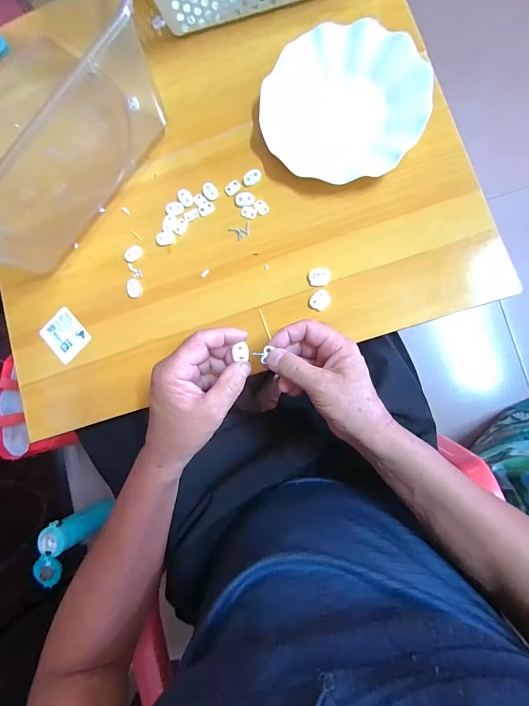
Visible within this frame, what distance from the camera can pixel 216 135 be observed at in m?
0.446

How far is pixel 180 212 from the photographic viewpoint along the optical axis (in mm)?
432

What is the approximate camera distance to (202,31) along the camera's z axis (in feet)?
1.489

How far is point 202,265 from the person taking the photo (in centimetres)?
42.7

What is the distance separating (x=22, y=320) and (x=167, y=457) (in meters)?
0.309

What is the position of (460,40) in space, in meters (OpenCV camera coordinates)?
(0.727, -1.156, 1.293)

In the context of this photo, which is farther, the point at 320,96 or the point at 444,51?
the point at 444,51

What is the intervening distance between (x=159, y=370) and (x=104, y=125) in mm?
358

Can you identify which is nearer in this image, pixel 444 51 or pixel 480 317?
pixel 480 317

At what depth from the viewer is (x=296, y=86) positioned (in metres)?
0.413

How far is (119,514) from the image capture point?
0.318 m

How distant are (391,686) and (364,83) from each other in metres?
0.547

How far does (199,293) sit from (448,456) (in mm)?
365

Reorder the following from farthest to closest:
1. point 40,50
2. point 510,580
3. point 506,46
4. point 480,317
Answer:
point 506,46 > point 480,317 > point 40,50 > point 510,580

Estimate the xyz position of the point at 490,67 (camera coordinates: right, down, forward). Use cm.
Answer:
(84.3, -106.6, 130.3)

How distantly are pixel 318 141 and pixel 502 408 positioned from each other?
74.0 centimetres

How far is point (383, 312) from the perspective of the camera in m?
0.389

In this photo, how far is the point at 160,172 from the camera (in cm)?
44.7

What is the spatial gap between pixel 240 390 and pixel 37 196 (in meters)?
0.384

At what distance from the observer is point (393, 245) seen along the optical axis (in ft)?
1.296

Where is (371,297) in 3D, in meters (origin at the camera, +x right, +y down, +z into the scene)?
(0.120, -0.062, 0.391)

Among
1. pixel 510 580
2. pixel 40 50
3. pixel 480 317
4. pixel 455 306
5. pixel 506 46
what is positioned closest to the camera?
pixel 510 580

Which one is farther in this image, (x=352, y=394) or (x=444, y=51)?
(x=444, y=51)
